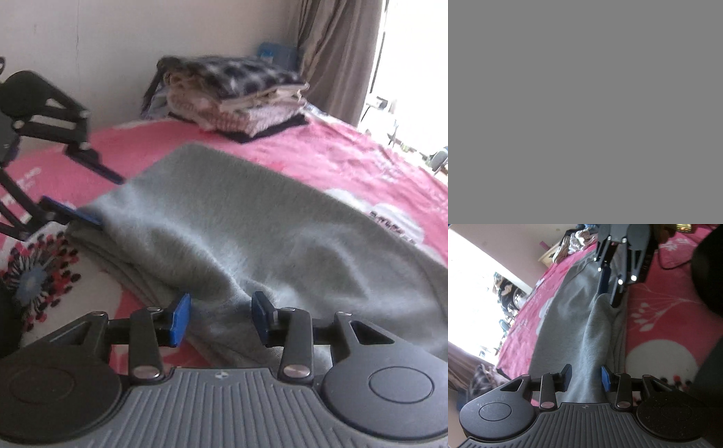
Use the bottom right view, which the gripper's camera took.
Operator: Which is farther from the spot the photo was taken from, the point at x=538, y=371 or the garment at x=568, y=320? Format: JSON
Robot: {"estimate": "garment at x=568, y=320"}
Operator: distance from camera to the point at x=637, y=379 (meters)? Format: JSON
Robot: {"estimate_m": 0.096}
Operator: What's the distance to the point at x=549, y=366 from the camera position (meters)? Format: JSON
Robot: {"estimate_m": 0.257}
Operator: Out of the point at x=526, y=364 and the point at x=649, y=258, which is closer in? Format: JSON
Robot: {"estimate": "point at x=649, y=258"}
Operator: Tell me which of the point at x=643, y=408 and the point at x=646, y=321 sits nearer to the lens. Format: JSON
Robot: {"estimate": "point at x=643, y=408"}
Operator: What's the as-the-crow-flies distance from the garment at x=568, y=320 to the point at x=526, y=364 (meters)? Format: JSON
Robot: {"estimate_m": 0.220}
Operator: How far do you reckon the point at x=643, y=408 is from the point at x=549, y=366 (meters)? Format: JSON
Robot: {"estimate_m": 0.230}
